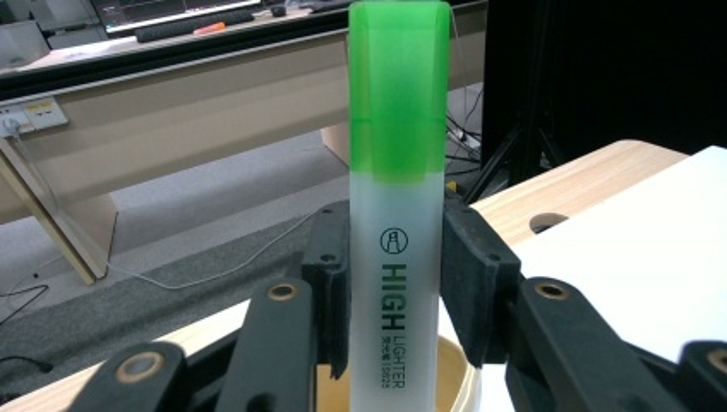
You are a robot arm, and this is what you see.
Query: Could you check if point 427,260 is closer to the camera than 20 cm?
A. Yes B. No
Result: A.
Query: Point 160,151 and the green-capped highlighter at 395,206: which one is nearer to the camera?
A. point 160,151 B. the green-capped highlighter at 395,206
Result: B.
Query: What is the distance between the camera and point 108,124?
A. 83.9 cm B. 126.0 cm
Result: B.
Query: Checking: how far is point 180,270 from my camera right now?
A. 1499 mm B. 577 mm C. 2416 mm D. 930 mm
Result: A.
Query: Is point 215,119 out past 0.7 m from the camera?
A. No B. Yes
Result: B.
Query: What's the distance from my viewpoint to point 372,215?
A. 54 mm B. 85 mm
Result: B.
